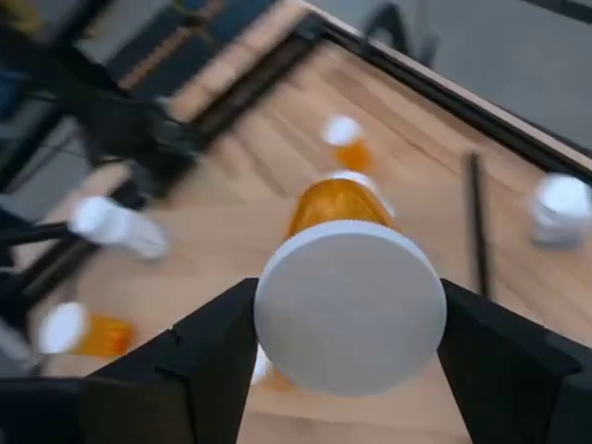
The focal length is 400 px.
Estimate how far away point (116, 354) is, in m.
0.385
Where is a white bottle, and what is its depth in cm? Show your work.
Location: (105, 222)
Opposite edges: (76, 208), (166, 253)
Apparent size = sqrt((166 - 76)^2 + (253 - 208)^2) = 101 px
True size ≈ 9.5 cm
Distance from the camera = focal length * true size / apparent size = 400 * 9.5 / 101 = 37.6 cm
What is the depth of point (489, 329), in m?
0.076
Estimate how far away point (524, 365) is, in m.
0.066
